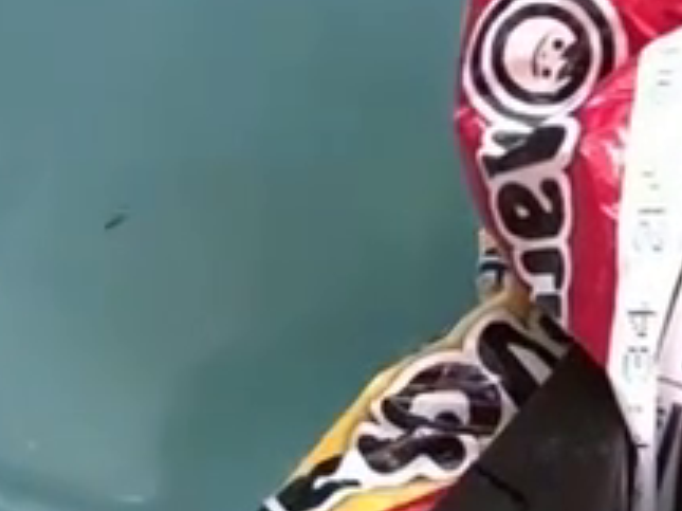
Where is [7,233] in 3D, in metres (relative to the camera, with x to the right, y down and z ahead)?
(-0.059, -0.004, 0.205)

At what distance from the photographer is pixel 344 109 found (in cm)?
20.0

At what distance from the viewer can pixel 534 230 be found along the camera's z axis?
0.284 ft

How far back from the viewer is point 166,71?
20.4cm

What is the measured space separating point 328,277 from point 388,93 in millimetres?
37

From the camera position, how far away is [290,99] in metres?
0.201

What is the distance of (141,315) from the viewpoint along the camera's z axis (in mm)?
202

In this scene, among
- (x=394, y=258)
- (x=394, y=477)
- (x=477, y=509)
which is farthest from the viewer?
(x=394, y=258)

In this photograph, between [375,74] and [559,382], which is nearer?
[559,382]

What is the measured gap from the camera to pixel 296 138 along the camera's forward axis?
201mm

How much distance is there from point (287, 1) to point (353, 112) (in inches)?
0.98

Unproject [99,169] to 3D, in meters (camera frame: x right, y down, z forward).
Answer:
(-0.043, -0.016, 0.204)

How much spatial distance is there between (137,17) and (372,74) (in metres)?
0.045

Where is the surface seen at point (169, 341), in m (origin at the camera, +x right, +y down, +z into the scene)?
(-0.030, 0.016, 0.201)

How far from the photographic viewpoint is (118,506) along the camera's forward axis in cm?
20.1

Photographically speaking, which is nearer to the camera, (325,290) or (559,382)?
(559,382)

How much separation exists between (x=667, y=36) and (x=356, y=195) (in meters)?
0.116

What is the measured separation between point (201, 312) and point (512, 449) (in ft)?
0.421

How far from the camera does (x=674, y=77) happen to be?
85 mm

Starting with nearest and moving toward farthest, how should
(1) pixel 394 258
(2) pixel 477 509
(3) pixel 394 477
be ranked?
(2) pixel 477 509 < (3) pixel 394 477 < (1) pixel 394 258

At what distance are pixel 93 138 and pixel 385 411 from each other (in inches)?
4.88

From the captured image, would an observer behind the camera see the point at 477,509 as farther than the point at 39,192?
No

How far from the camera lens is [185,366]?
0.658 ft
